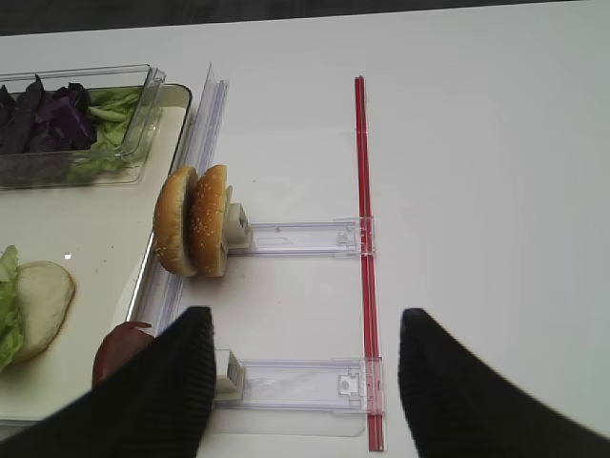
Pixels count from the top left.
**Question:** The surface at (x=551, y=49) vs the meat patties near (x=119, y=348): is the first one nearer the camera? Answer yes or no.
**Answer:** No.

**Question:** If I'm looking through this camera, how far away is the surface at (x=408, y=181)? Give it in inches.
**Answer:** 17.6

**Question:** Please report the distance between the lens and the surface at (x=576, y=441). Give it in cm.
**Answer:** 6.4

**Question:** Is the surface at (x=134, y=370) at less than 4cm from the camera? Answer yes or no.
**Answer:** No.

